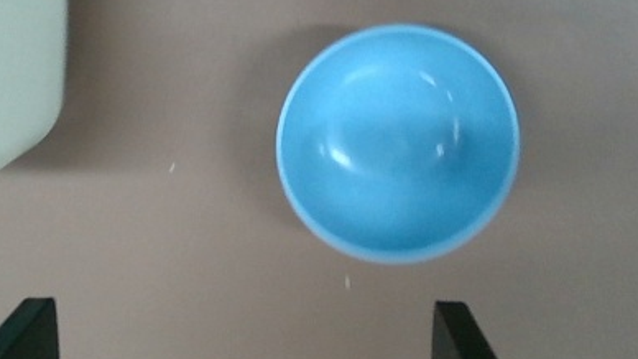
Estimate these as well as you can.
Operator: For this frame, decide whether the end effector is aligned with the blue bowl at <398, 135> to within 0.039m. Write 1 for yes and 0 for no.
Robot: 0
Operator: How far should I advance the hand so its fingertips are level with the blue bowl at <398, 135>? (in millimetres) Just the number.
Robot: 230
